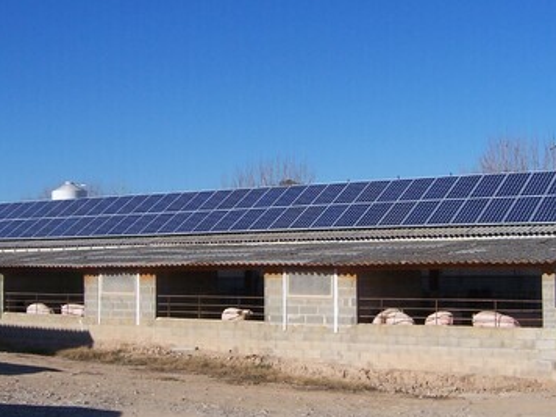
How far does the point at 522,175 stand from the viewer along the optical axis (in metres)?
30.0

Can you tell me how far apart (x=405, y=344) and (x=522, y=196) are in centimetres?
871

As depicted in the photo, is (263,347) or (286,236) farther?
(286,236)

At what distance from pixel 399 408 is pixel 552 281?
4797 mm

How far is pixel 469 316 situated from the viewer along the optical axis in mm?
25793

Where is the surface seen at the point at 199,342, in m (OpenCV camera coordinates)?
(-2.01, 3.42, 25.01)

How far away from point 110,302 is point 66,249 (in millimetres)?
8944

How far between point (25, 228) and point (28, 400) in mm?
23415

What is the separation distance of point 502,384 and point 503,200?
938 centimetres

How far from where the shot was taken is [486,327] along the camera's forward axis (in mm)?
20754

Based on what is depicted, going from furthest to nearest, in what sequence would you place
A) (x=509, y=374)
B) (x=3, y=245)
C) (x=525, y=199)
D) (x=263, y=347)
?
(x=3, y=245) > (x=525, y=199) > (x=263, y=347) > (x=509, y=374)

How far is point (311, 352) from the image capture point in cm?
2287

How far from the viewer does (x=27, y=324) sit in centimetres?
2909

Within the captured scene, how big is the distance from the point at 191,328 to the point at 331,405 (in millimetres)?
8301

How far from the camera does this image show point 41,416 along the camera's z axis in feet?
48.6

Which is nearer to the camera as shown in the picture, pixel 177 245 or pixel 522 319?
pixel 522 319

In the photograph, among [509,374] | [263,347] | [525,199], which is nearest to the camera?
[509,374]

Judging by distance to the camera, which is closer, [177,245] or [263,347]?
[263,347]

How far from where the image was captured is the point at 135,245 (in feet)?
111

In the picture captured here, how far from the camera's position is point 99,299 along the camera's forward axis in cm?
2738

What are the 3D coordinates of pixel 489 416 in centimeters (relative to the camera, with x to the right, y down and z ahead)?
(353, 346, 1631)

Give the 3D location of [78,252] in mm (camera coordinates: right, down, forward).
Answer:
(-6671, 1467, 32946)

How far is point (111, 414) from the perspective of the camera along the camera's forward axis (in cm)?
1545
